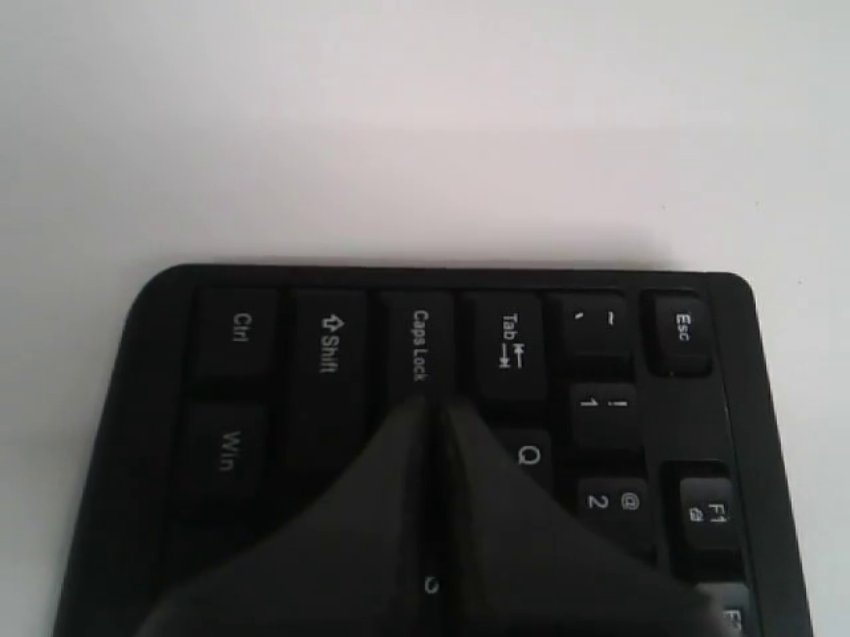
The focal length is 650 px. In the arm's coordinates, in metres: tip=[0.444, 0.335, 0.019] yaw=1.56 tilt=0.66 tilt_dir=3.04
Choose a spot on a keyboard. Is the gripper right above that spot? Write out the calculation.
Keyboard: at (618, 384)
Going straight down, the gripper lands at: (417, 479)
Error right in the picture ≈ 0.040 m
Error up in the picture ≈ 0.019 m
Picture right, in the arm's axes = (cos(yaw), sin(yaw)) = (cos(1.56), sin(1.56)) = (0.011, 1.000)
Picture up, in the arm's axes = (-sin(yaw), cos(yaw)) = (-1.000, 0.011)
Move = error right × picture right + error up × picture up = 0.040 × (0.011, 1.000) + 0.019 × (-1.000, 0.011) = (-0.019, 0.040) m
Target = tip + move = (0.444, 0.335) + (-0.019, 0.040) = (0.425, 0.375) m
Length of the move = √((-0.019)² + 0.040²) = 0.044 m
Lined up (within 0.02 m)? 0.044 ≥ 0.02, so no
